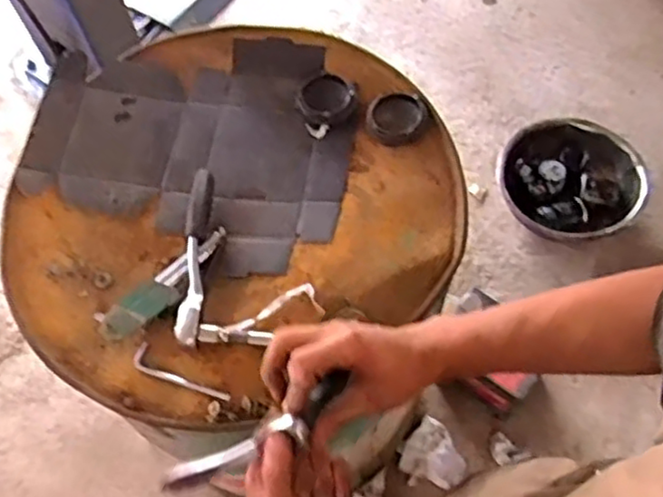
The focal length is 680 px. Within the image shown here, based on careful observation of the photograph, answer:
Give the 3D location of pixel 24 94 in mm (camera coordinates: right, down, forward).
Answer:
(-993, -498, 2194)

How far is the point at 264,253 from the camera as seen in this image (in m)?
0.843

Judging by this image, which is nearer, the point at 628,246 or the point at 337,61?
the point at 337,61

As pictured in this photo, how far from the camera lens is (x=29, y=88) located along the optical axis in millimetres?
2207

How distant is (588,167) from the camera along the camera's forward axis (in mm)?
1912

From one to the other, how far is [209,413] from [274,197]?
291mm

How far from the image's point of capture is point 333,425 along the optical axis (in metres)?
0.508

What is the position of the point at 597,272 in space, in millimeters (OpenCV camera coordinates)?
(742, 67, 1887)

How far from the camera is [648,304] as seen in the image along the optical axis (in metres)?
0.523

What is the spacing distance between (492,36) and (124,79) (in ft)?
5.499

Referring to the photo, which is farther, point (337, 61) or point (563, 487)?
point (337, 61)

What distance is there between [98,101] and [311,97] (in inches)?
11.57

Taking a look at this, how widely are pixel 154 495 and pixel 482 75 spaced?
159.3 cm

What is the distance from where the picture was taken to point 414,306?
0.784 meters

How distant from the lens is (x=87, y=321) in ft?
2.667

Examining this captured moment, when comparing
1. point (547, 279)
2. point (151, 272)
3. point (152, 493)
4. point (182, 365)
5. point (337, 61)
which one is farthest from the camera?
point (547, 279)

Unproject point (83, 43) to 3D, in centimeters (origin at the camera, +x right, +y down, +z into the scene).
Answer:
(-69.5, -57.7, 190.1)

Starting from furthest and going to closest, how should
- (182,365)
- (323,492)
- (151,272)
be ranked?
1. (151,272)
2. (182,365)
3. (323,492)

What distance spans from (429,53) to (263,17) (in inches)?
26.00

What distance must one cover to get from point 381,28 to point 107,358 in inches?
73.62

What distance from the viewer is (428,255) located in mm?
809

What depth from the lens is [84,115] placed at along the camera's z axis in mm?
919

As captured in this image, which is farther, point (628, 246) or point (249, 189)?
point (628, 246)
